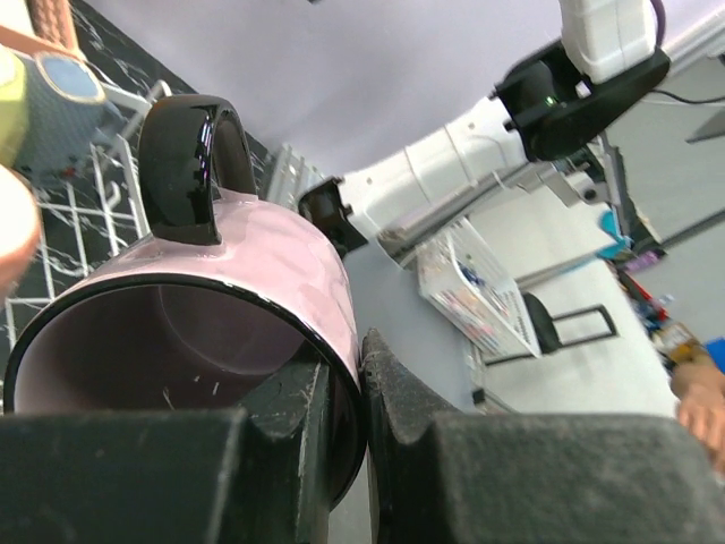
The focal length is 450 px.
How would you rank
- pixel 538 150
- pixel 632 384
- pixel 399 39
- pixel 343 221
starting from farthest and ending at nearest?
pixel 632 384
pixel 399 39
pixel 343 221
pixel 538 150

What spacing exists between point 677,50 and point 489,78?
26.9 cm

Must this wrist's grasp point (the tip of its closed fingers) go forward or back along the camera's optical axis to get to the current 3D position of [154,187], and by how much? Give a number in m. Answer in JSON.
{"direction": "back", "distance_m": 0.050}

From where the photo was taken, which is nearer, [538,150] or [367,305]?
[538,150]

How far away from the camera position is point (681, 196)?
108.52 inches

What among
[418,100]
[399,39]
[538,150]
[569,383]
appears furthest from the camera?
[569,383]

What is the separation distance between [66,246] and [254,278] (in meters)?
0.374

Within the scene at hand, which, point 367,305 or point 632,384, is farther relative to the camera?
point 632,384

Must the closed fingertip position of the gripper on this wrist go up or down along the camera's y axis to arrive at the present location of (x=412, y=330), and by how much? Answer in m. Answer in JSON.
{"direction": "down", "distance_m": 0.080}

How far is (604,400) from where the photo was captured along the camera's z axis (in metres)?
2.183

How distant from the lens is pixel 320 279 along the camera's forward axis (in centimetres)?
12.3

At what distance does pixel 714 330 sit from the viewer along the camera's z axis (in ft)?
7.559

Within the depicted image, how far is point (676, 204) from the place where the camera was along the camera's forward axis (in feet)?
9.031

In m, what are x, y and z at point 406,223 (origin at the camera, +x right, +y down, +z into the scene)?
(0.102, -0.101, 0.880)

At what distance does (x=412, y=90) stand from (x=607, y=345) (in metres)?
2.132

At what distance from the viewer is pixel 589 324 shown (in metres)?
2.391

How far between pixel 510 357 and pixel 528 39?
66.4 centimetres

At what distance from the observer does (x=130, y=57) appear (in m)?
0.597

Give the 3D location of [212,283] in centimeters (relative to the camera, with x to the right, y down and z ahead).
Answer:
(-3.0, 0.2, 9.5)

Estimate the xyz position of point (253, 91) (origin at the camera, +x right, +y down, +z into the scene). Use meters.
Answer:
(-0.162, -0.294, 0.706)

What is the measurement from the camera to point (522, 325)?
108.0 centimetres

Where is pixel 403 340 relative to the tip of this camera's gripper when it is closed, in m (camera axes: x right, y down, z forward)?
(0.086, 0.092, 0.606)

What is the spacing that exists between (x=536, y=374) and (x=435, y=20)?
2246mm

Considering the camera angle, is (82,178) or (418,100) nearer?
(82,178)

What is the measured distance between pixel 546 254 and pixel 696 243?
857 millimetres

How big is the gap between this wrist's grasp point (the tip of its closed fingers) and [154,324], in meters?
0.066

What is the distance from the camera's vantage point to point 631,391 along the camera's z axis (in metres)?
2.129
